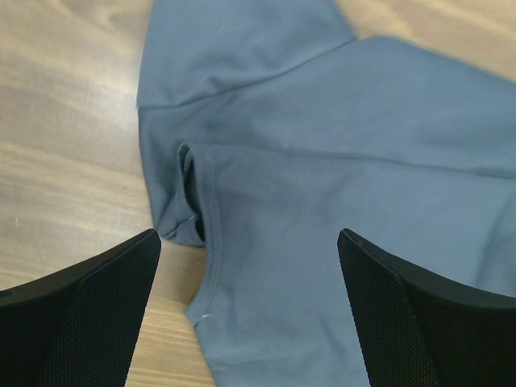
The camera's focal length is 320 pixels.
sideways move to the grey t-shirt seen at (291, 131) - 2.8 centimeters right
tool tip to the grey t-shirt seen at (291, 131) along axis - 9.3 centimeters
